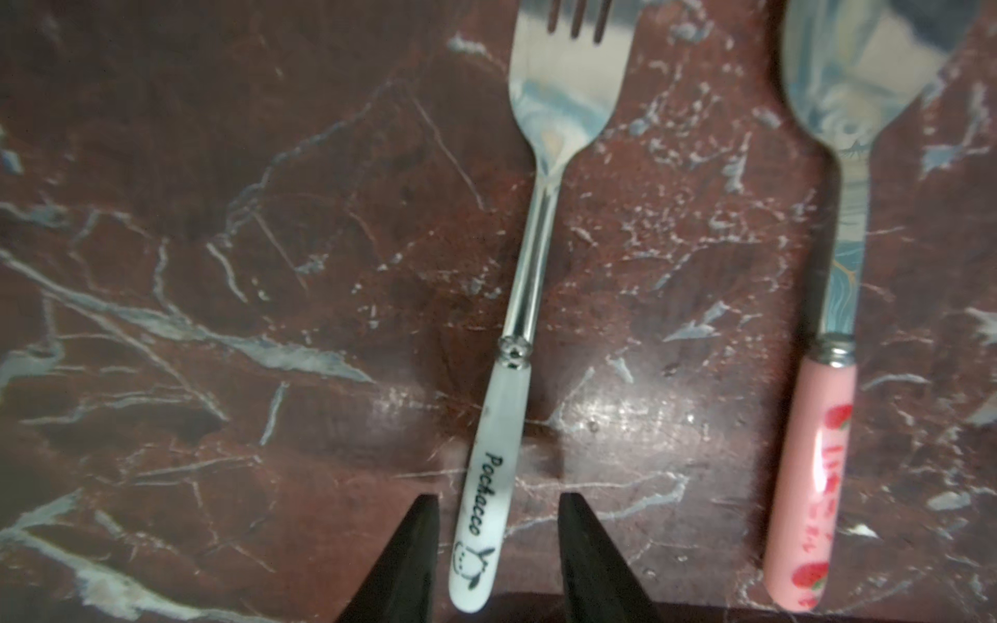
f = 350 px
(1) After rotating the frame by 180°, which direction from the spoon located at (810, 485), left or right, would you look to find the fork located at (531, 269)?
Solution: Right
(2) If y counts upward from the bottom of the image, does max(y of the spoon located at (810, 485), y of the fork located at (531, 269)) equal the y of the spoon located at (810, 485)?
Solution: No
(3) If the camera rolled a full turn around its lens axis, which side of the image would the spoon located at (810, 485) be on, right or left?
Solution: Right
